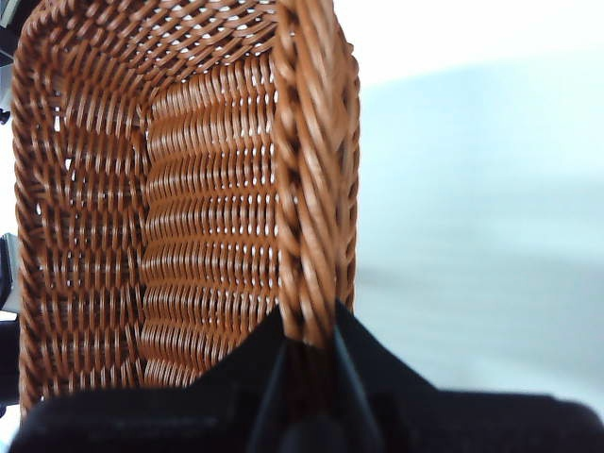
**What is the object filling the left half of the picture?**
It is a brown woven wicker basket.

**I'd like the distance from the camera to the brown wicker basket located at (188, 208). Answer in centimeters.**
23cm

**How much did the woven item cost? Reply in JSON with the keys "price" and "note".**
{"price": null, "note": "The price can't be told from the photo."}

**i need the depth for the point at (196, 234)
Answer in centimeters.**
22cm

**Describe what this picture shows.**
A close view of an empty-looking brown wicker basket beside a pale, blurry surface, with the dark gripper at the bottom of the frame.

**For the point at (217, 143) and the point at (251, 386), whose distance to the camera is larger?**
the point at (217, 143)

